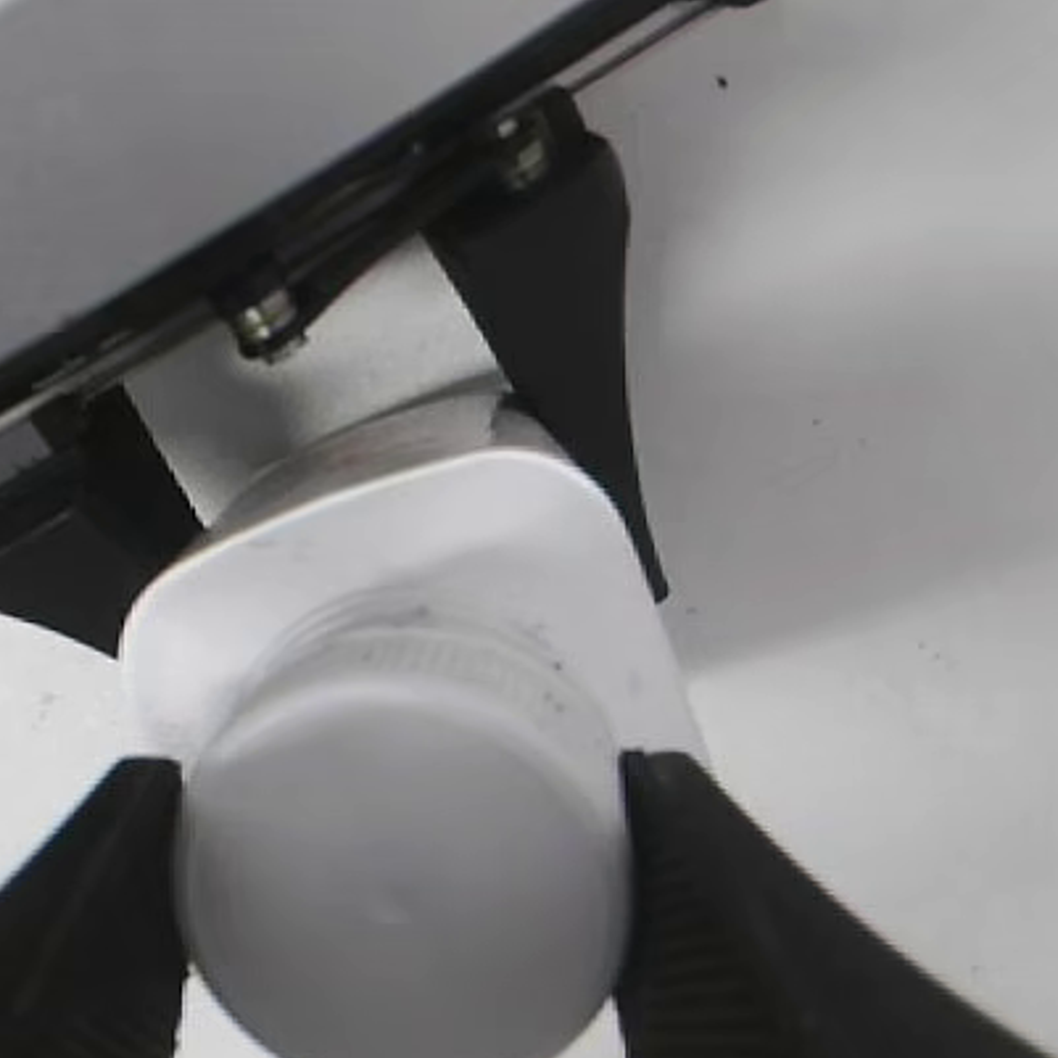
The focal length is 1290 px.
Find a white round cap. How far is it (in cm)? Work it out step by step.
Pixel: (402, 850)
Endpoints: (178, 861), (626, 861)
Size in pixels = 626 − 178 = 448 px
Real size ≈ 3.6 cm
Depth = focal length × real size / size in pixels = 1290 × 3.6 / 448 = 10.4 cm
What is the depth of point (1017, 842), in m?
0.236
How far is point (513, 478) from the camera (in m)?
0.134
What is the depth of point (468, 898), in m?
0.101
